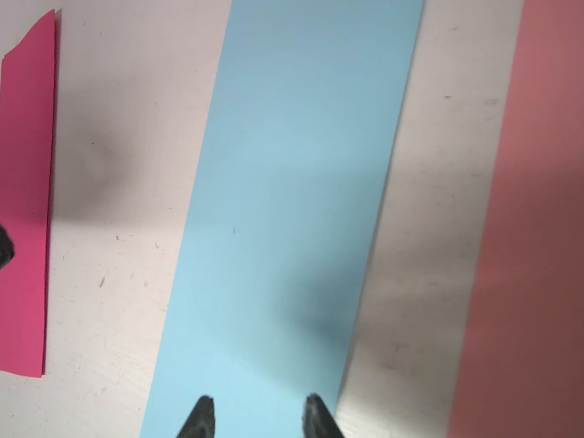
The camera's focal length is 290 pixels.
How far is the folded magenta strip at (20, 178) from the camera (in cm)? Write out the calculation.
Real size ~ 30.0 cm
Opposite edges: (13, 373), (27, 32)
Apparent size = sqrt((27 - 13)**2 + (373 - 32)**2) = 341 px
Distance = focal length * real size / apparent size = 290 * 30.0 / 341 = 25.5 cm
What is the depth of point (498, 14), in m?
0.11
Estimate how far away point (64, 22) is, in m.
0.26
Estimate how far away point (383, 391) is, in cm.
12.0
